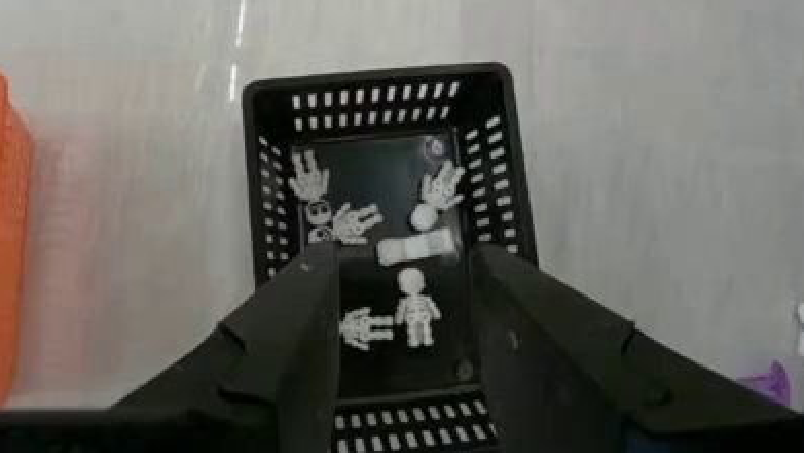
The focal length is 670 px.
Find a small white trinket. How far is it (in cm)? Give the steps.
Location: (416, 311)
Endpoints: (397, 274), (431, 345)
Apparent span = sqrt((431 - 397)^2 + (345 - 274)^2) = 79 px
Real span: about 3.4 cm
Depth = focal length * real span / apparent span = 670 * 3.4 / 79 = 28.8 cm
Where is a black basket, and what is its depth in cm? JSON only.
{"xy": [385, 122], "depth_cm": 31.5}
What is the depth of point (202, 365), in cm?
6.6
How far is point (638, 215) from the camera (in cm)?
32.4
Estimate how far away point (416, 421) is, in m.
0.281
